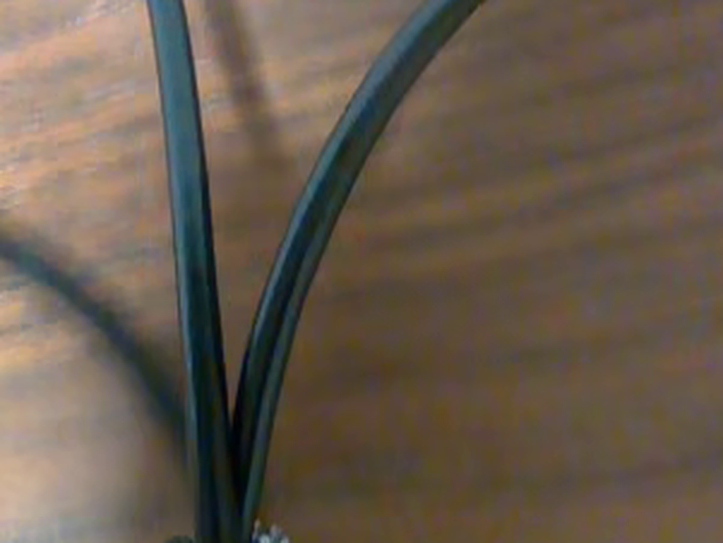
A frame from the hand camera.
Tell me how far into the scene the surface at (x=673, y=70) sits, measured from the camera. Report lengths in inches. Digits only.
4.4
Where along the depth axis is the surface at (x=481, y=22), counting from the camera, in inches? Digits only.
4.5
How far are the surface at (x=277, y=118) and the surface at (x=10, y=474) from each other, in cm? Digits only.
6.6
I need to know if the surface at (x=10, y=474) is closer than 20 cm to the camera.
Yes.
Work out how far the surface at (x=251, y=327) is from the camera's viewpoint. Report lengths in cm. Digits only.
11.0
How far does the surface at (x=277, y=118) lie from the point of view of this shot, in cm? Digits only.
11.4
